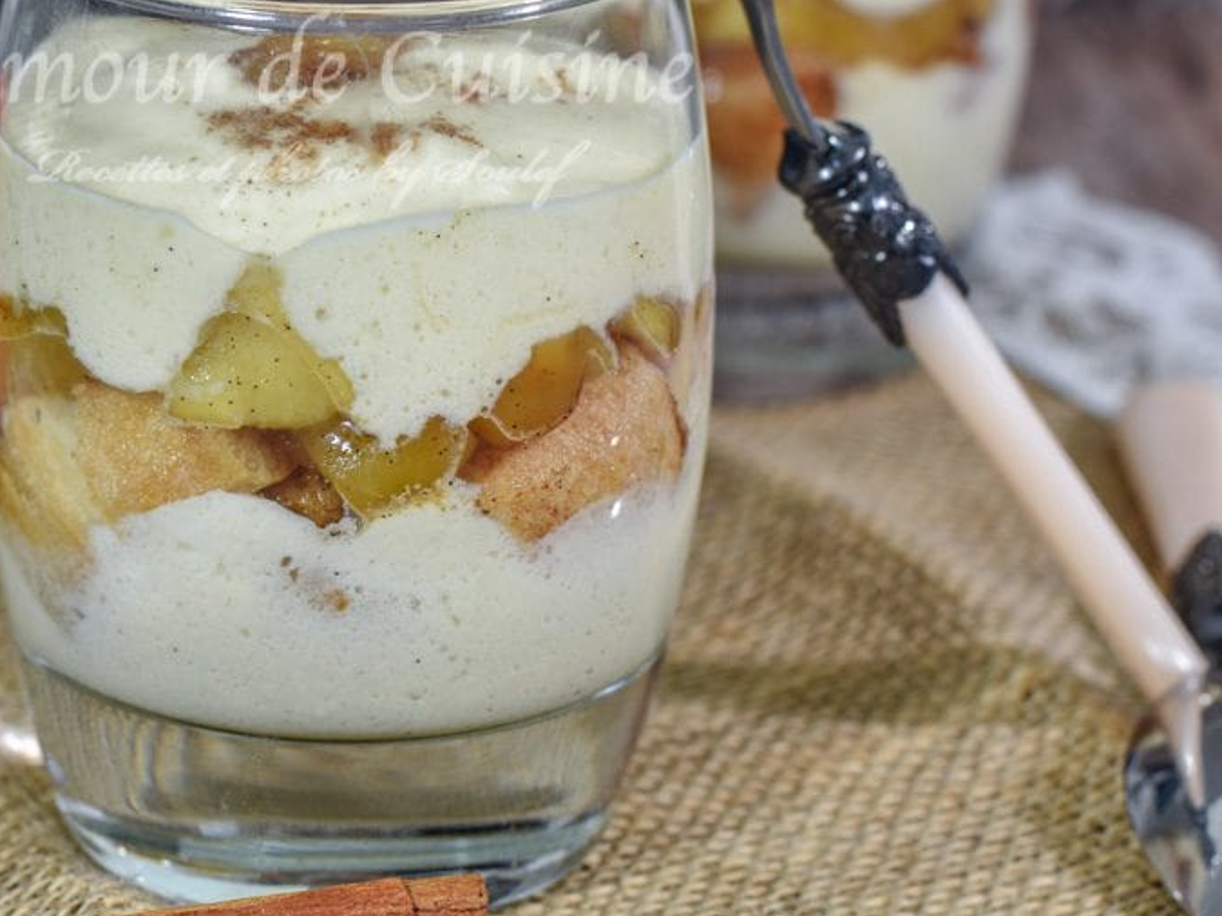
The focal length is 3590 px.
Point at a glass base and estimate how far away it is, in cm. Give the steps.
Position in the image: (332, 797)
Edge pixels: (60, 797), (609, 797)
Apparent span = 609 − 60 = 549 px
Physical span ≈ 5.7 cm
Depth = focal length × physical span ÷ apparent span = 3590 × 5.7 ÷ 549 = 37.3 cm
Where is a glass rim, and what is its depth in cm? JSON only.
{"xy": [330, 9], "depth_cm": 34.1}
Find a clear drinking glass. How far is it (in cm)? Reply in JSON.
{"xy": [335, 355], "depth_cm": 34.6}
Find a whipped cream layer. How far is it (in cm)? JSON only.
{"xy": [344, 209], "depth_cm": 34.3}
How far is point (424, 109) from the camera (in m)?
0.349
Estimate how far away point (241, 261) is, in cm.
34.4
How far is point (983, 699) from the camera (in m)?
0.423
